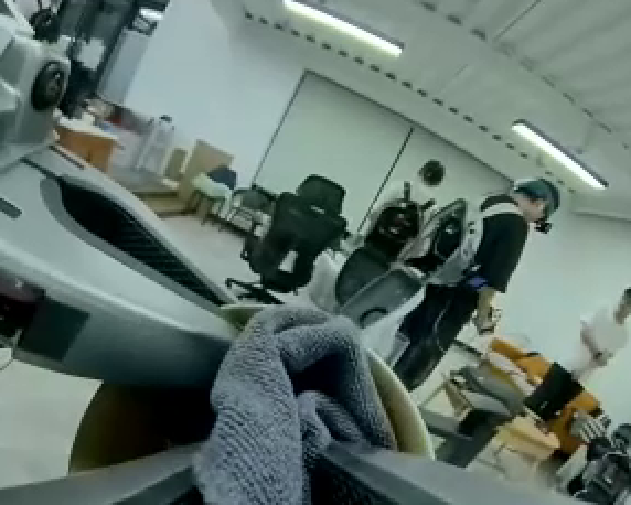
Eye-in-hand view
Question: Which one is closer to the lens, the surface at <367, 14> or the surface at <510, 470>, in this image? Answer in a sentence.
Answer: In the depth comparison of the surface at <367, 14> and the surface at <510, 470>, the closer one is the surface at <510, 470>.

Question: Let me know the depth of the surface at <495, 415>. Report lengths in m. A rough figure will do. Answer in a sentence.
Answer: The camera is separated from the surface at <495, 415> by 0.4 metres.

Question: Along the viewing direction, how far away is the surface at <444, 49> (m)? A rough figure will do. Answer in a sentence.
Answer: The camera sees the surface at <444, 49> at a depth of 2.9 metres.

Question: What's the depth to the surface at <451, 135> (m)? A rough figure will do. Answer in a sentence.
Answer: The z-distance from the camera to the surface at <451, 135> is 4.4 metres.

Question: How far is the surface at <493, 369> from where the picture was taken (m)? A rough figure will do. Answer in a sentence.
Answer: The surface at <493, 369> sits 3.7 metres from the camera.

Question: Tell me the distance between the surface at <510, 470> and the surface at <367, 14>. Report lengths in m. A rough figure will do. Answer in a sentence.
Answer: Between the surface at <510, 470> and the surface at <367, 14>, the distance is 4.2 metres.

